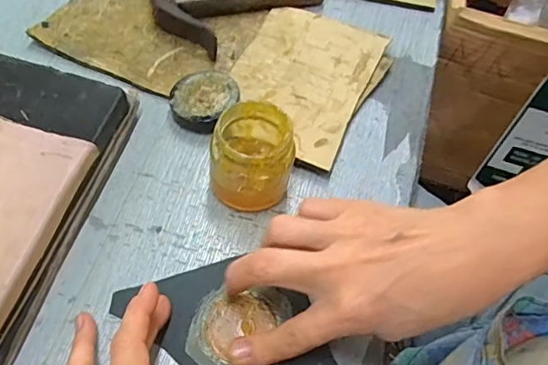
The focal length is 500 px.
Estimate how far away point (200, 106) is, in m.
0.409
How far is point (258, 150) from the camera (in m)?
0.333
